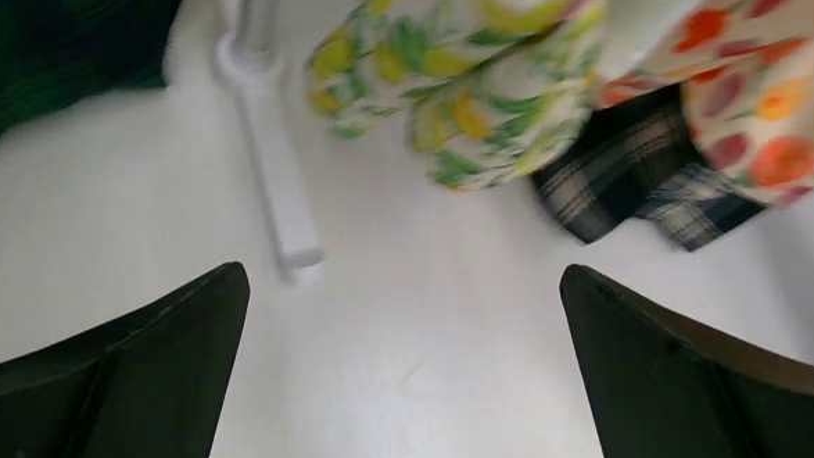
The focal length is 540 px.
Prompt: Counting pixel columns from the left edge, does the fabric seen at (633, 165) come before the middle column?
Response: No

Prompt: Which way must the camera pan, right or left, for the fabric seen at (633, 165) to arrive at the middle of the frame?
Response: Right

